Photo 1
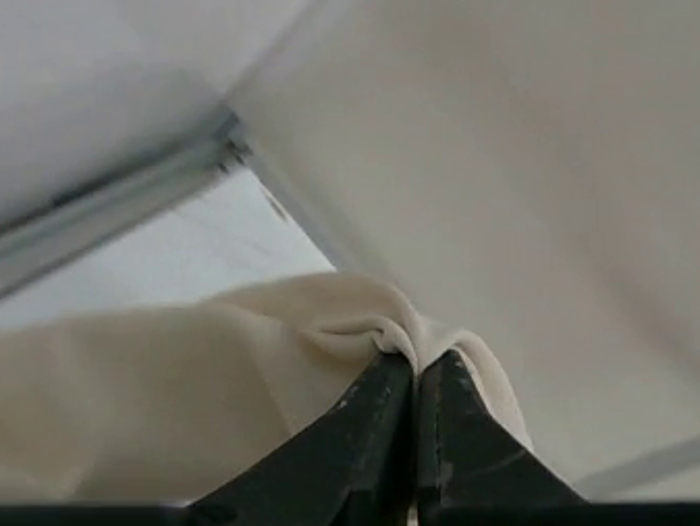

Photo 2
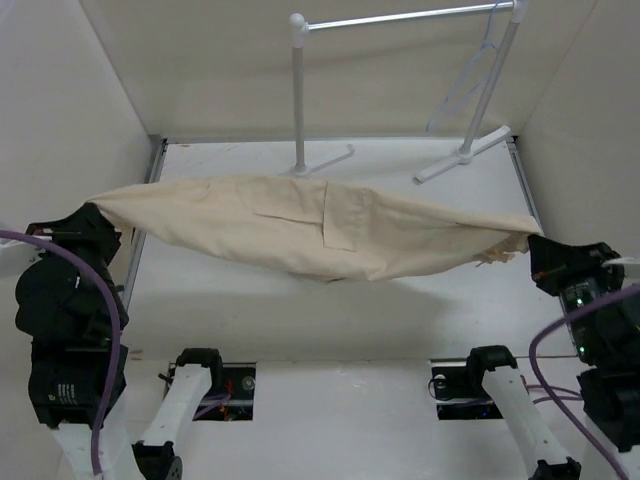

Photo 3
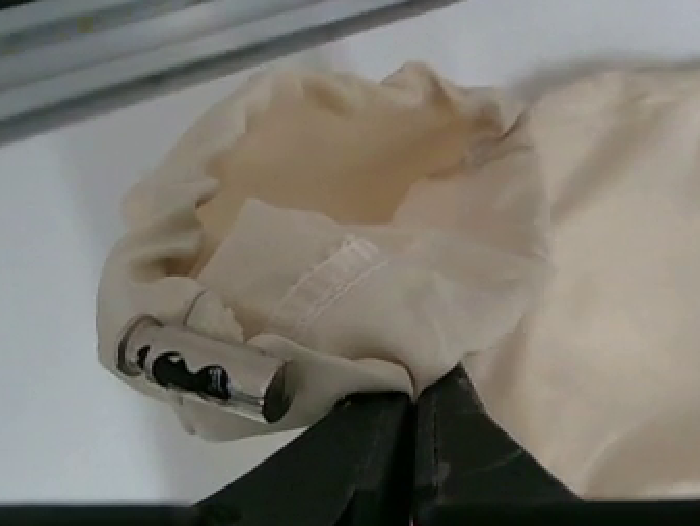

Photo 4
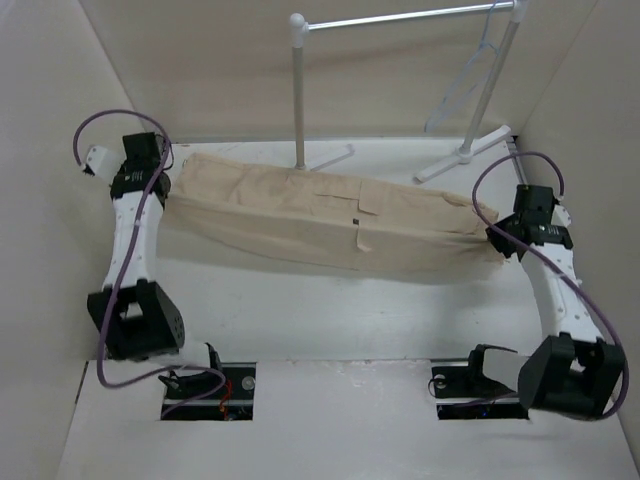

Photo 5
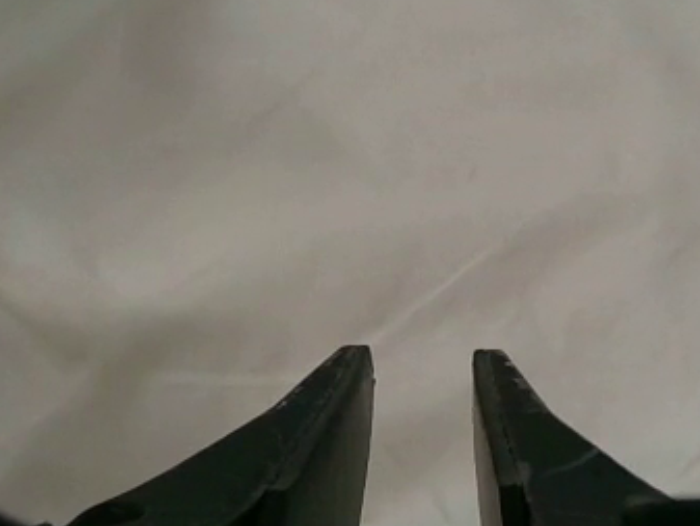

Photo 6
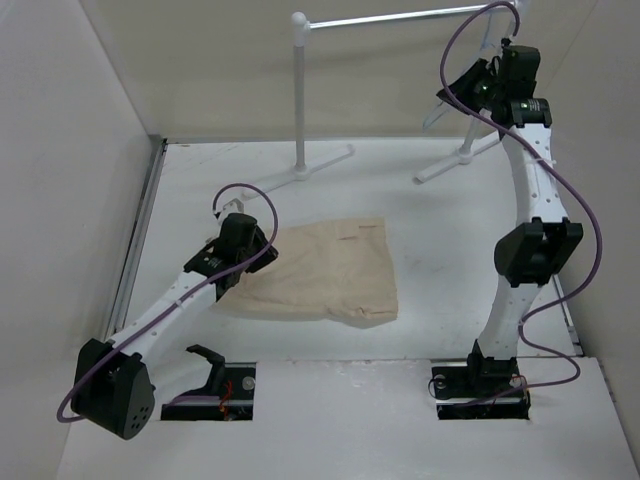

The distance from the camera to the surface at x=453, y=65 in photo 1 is 30.5 in.
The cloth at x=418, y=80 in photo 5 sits 8.5 in from the camera.
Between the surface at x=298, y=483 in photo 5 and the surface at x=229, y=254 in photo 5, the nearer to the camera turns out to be the surface at x=298, y=483 in photo 5.
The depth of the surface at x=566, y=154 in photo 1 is 29.7 in.
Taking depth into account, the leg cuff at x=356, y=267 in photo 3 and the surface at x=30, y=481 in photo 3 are 10.2 in apart.
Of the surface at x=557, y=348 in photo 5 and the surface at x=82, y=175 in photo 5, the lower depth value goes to the surface at x=82, y=175 in photo 5.
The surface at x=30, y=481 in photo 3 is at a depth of 13.3 in.
